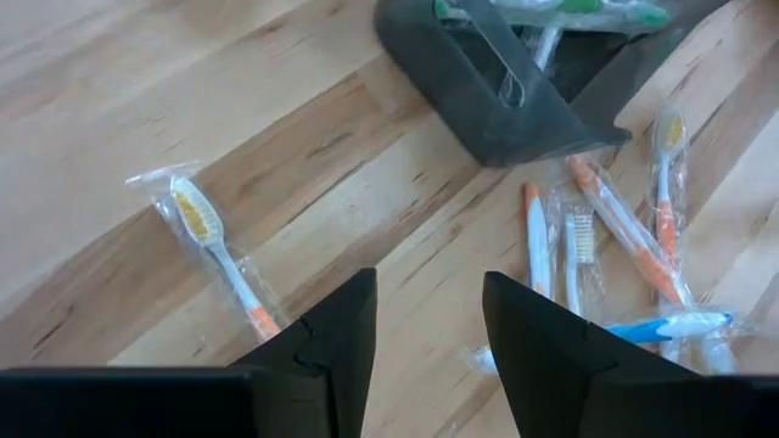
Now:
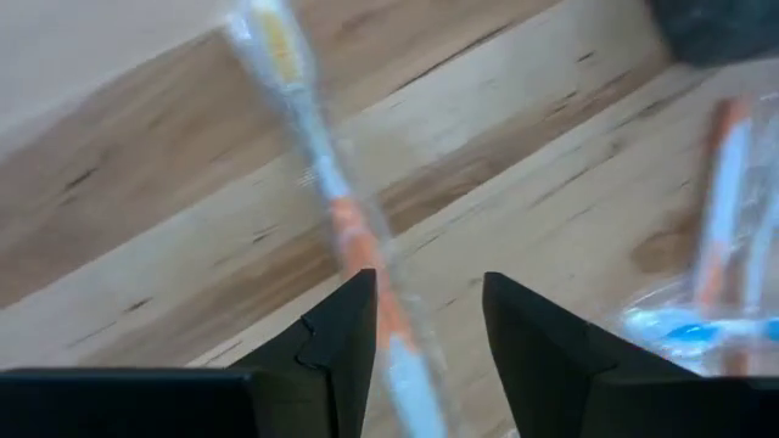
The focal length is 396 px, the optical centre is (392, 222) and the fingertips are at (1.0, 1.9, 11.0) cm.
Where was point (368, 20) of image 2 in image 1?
[259, 179]
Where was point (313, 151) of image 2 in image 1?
[229, 280]
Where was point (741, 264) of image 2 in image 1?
[565, 297]
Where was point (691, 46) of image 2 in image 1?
[491, 158]
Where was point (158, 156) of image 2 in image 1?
[112, 304]
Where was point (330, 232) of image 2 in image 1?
[250, 336]
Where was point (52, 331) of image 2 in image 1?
out of view
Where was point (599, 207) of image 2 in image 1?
[453, 276]
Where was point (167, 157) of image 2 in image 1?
[119, 303]
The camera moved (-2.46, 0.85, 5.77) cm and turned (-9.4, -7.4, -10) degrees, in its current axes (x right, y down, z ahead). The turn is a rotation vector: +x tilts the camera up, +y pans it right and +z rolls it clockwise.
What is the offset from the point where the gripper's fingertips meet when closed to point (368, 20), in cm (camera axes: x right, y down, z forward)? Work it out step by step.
In image 1: (259, 179)
Lens distortion: small
Corrected for the turn = (259, 179) rotated by (9.4, 7.4, 10) degrees = (325, 96)
Shift in y = 96 - 20 = 76 px
Pixels from centre = 96 - 222 = -126 px
Depth = (focal length * move down - pixels from centre * move ahead) / shift = (396 * 0.85 - (-126) * 5.77) / 76 = (336.6 - (-727.02)) / 76 = 1063.62 / 76 = 14.0 cm
Right of the camera = (x - centre x) * depth / focal length = (368 - 392) * 14.0 / 396 = -0.8 cm
Down from the camera = (y - centre y) * depth / focal length = (20 - 222) * 14.0 / 396 = -7.1 cm
From the fingertips = (right, down, depth) - fingertips = (-0.8, -7.1, 14.0) - (1.0, 1.9, 11.0) = (-1.8, -9.0, 3.0) cm
Between the fingers? no
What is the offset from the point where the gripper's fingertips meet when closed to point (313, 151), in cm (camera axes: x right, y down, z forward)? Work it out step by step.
In image 1: (229, 280)
Lens distortion: small
Corrected for the turn = (229, 280) rotated by (9.4, 7.4, 10) degrees = (285, 190)
Shift in y = 190 - 151 = 39 px
Pixels from centre = 190 - 222 = -32 px
Depth = (focal length * move down - pixels from centre * move ahead) / shift = (396 * 0.85 - (-32) * 5.77) / 39 = (336.6 - (-184.64)) / 39 = 521.24 / 39 = 13.4 cm
Right of the camera = (x - centre x) * depth / focal length = (313 - 392) * 13.4 / 396 = -2.7 cm
Down from the camera = (y - centre y) * depth / focal length = (151 - 222) * 13.4 / 396 = -2.4 cm
From the fingertips = (right, down, depth) - fingertips = (-2.7, -2.4, 13.4) - (1.0, 1.9, 11.0) = (-3.7, -4.3, 2.4) cm
Between the fingers? no
